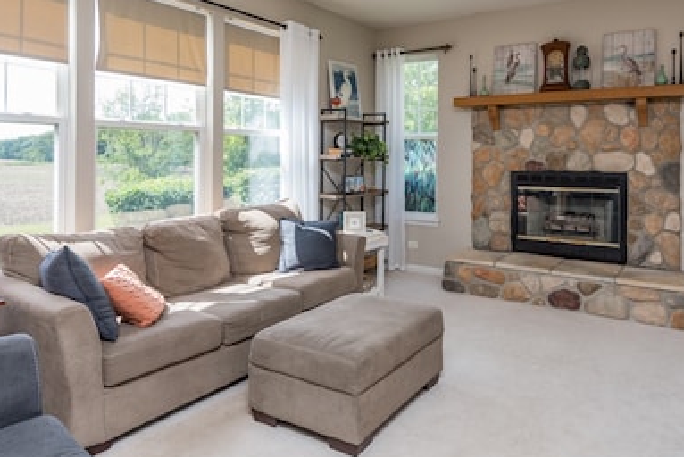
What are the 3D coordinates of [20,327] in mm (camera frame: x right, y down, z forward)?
(-1407, 424, 2432)

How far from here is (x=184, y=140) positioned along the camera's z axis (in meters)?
3.96

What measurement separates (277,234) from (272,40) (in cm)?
177

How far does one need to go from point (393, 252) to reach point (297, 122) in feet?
6.36

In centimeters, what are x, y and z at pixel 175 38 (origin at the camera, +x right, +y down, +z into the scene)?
(-118, -137, 373)

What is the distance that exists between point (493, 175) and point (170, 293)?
3353 mm

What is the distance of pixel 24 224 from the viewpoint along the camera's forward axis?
10.2ft

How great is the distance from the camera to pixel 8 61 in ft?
9.63

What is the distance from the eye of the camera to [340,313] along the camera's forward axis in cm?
287

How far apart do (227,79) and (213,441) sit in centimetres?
272

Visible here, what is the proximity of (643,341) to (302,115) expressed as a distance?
10.6 feet

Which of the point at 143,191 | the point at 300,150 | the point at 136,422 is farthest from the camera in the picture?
the point at 300,150

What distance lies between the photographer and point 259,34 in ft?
14.4

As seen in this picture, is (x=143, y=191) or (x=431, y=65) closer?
(x=143, y=191)

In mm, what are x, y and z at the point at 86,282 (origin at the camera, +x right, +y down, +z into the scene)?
(-1171, 240, 2519)

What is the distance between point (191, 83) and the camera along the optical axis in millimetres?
3881

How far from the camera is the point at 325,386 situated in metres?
2.41

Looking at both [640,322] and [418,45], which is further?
[418,45]

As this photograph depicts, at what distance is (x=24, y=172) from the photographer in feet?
10.1

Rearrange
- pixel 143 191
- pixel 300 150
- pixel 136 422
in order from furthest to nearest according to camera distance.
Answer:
pixel 300 150, pixel 143 191, pixel 136 422

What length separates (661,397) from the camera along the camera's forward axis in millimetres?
2875

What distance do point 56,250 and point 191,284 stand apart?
0.98 metres

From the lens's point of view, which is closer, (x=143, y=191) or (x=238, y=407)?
(x=238, y=407)
